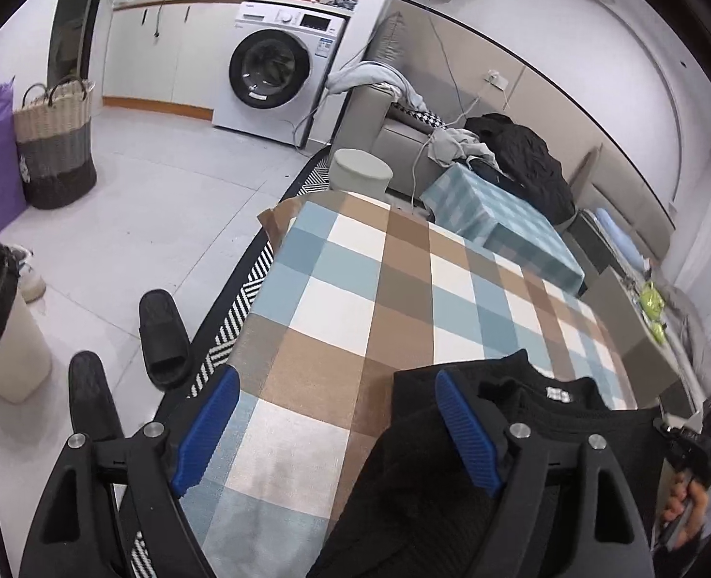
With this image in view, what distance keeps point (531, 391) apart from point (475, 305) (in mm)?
135

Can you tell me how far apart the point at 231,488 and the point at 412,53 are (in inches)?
94.19

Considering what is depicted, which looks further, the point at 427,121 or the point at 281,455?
the point at 427,121

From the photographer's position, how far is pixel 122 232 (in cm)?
83.0

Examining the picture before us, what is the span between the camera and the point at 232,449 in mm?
159

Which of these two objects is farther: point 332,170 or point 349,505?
point 332,170

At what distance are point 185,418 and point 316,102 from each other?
6.250 ft

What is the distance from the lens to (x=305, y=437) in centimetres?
18.4

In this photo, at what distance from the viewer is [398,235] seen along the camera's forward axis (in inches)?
16.28

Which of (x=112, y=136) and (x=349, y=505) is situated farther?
(x=112, y=136)

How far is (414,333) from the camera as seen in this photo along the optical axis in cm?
29.1

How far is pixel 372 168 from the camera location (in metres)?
1.366

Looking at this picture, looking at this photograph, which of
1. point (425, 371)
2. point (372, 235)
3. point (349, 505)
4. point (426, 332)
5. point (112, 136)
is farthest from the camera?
point (112, 136)

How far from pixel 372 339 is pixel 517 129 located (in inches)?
75.00

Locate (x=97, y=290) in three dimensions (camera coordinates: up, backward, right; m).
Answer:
(-0.006, -0.648, -0.775)

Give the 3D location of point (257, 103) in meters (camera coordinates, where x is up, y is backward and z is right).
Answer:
(1.125, -1.483, -0.577)

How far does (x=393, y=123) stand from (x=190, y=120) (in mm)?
1421

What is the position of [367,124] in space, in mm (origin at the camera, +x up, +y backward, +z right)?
(858, -1388, 72)

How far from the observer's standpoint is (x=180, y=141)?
1.399m

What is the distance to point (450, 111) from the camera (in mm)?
1876

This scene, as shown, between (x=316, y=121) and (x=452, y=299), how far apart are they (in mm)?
1671

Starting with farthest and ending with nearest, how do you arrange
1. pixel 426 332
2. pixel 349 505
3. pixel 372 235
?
1. pixel 372 235
2. pixel 426 332
3. pixel 349 505

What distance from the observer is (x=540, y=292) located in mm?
489
